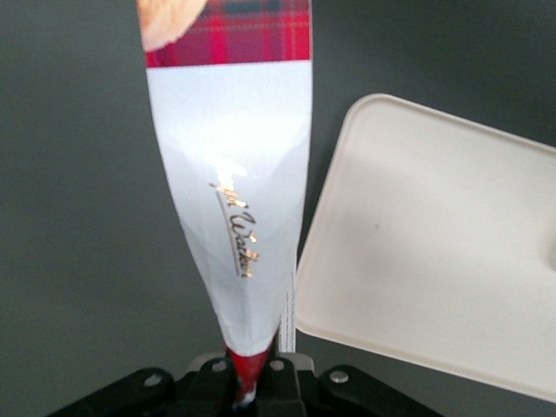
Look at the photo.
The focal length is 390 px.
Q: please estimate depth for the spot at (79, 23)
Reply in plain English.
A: Estimated at 370 millimeters.
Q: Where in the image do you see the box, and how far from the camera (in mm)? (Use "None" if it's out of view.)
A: (232, 192), 96 millimeters
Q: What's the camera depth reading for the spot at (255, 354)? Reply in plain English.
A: Close to 117 millimeters.
